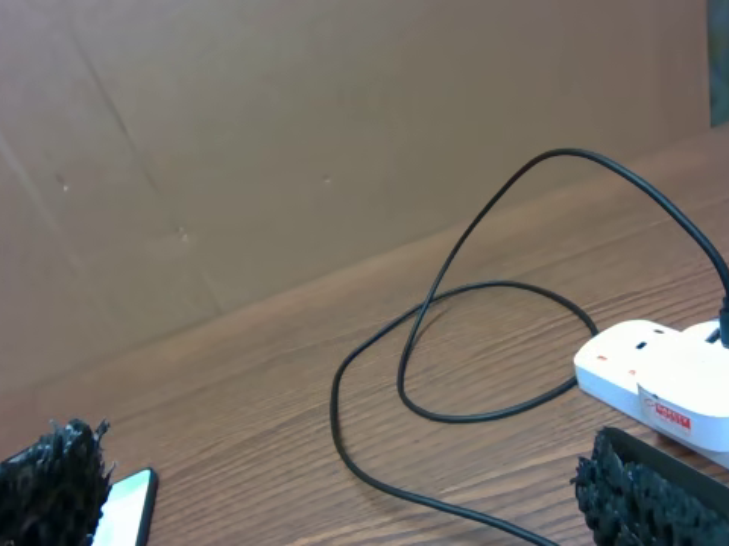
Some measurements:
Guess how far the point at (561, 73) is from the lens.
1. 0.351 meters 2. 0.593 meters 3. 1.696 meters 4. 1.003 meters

2.

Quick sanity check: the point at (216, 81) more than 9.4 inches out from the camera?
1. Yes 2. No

1.

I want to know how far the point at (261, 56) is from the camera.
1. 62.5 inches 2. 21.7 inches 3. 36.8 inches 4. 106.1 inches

2.

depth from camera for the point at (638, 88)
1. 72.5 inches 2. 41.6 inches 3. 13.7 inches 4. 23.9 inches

4.

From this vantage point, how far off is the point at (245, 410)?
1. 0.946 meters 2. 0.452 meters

2.

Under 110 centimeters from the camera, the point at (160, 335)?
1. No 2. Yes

2.

